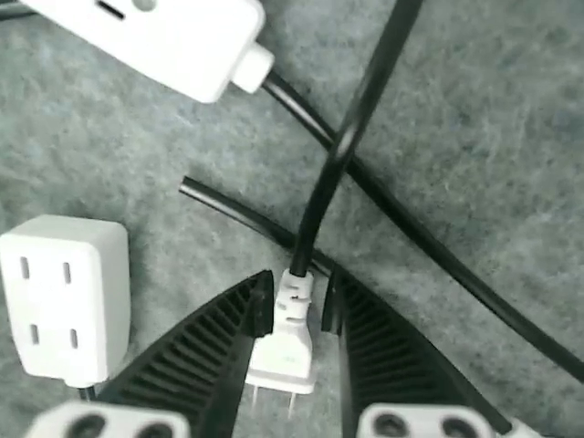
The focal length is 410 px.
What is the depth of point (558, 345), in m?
0.122
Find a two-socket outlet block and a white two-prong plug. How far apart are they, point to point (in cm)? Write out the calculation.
Two-socket outlet block: pixel (64, 293), depth ~ 11.7 cm
White two-prong plug: pixel (281, 352), depth ~ 13.1 cm
Difference in the image plane ~ 6.5 cm
Depth difference = 13.1 - 11.7 = 1.4 cm
Distance = sqrt(difference in the image plane**2 + depth difference**2) = sqrt(6.5**2 + 1.4**2) = 6.6 cm
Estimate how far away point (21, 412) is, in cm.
15.8
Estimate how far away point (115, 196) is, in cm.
13.0
